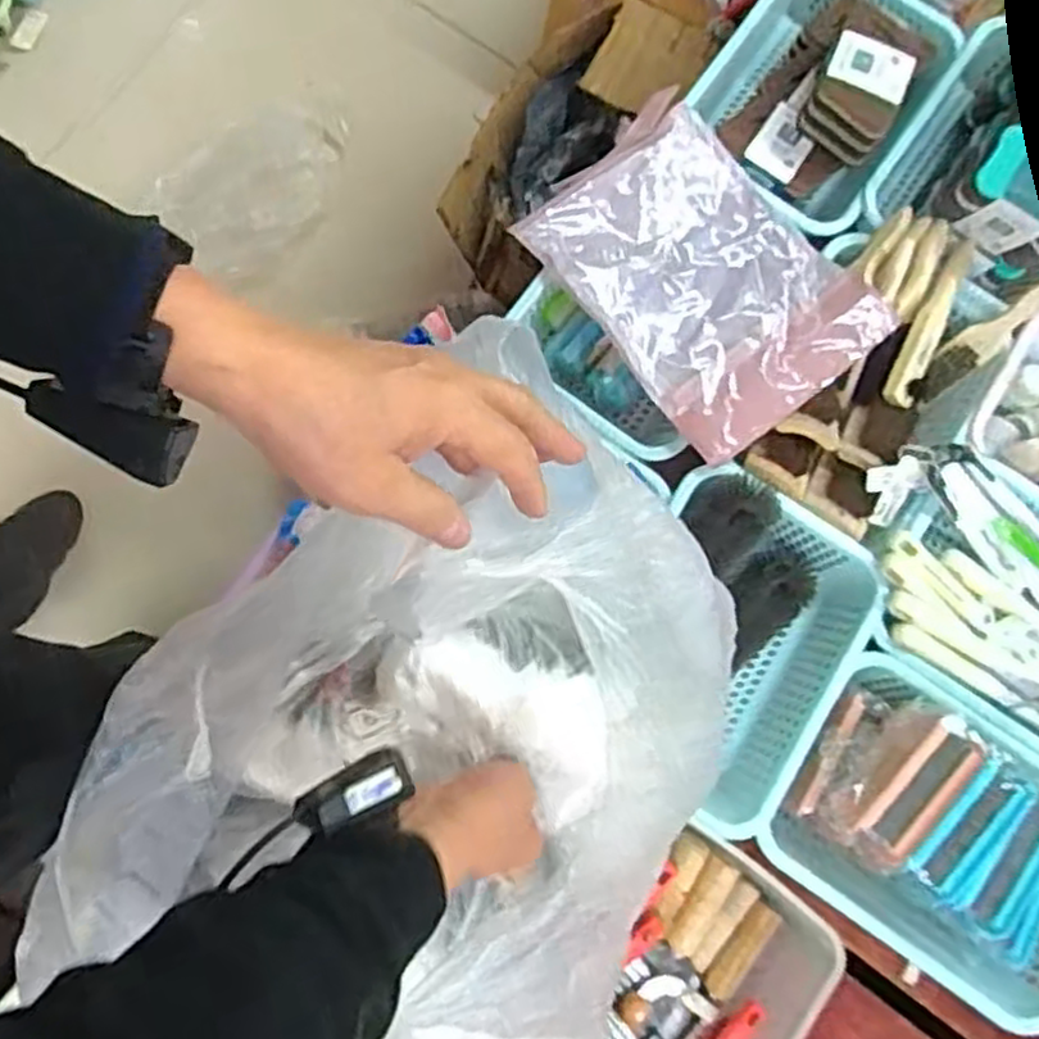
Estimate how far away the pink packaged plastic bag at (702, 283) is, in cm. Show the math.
Edge pixels: (596, 163), (807, 402)
True size ≈ 33.6 cm
Size in the image = √((807 - 596)² + (402 - 163)²) = 319 px
Focal length ≈ 890 px
Distance = focal length × true size / size in the image = 890 × 33.6 / 319 = 93.7 cm
